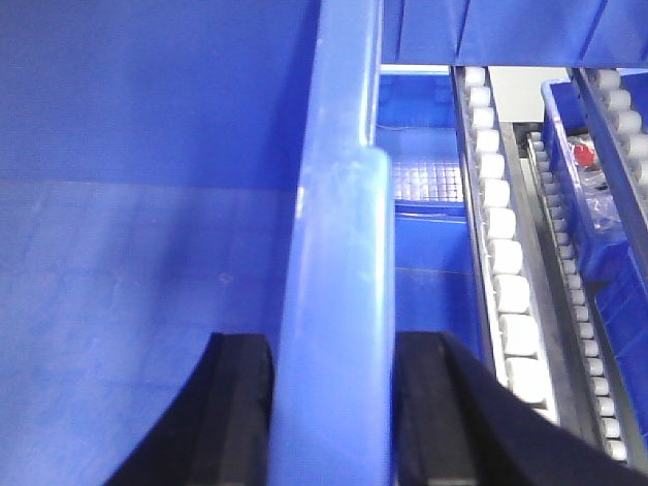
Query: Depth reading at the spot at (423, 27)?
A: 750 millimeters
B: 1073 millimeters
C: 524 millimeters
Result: C
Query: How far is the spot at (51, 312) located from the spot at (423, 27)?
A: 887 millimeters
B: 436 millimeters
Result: B
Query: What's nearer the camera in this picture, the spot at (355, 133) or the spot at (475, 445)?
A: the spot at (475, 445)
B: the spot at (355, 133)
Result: A
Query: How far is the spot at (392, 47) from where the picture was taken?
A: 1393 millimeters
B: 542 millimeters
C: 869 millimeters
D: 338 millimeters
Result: B
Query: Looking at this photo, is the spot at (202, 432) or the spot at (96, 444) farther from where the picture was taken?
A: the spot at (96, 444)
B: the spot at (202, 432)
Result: A
